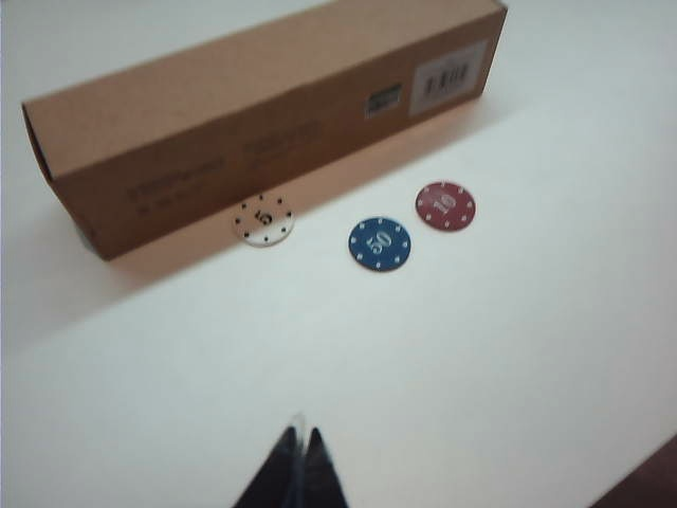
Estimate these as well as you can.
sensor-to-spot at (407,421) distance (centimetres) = 23.9
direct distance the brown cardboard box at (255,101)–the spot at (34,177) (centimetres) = 16.5
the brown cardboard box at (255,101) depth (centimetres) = 26.1
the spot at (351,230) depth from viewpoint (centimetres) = 30.0
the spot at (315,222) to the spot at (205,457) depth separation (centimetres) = 7.5
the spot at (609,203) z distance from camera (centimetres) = 31.8
